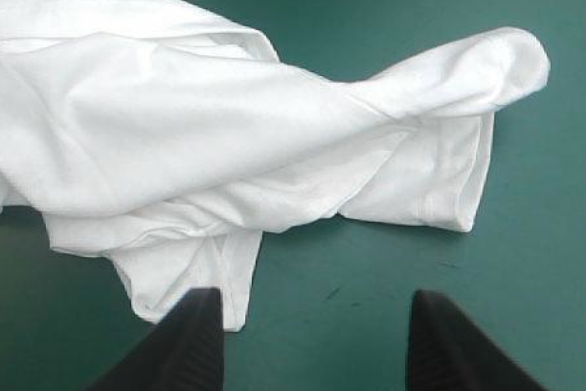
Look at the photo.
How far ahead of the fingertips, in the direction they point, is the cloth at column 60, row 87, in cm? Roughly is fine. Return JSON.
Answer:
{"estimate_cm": 23}
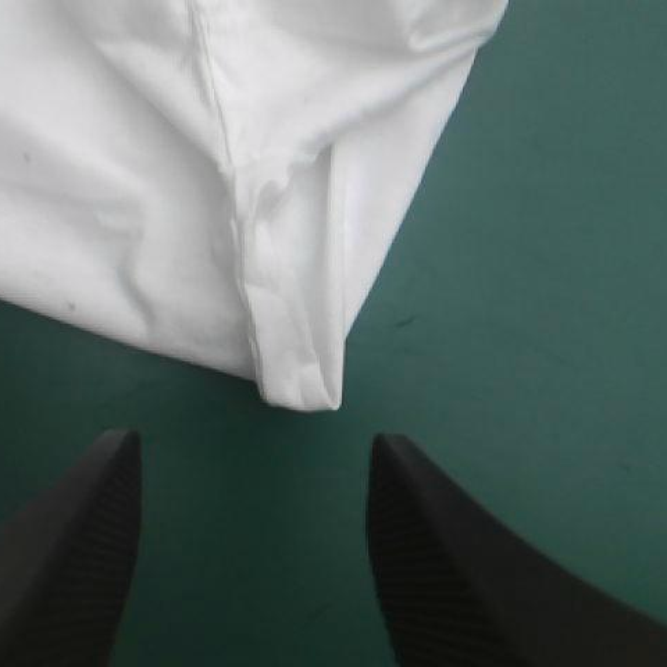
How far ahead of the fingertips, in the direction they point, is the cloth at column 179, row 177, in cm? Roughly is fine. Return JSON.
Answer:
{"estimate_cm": 14}
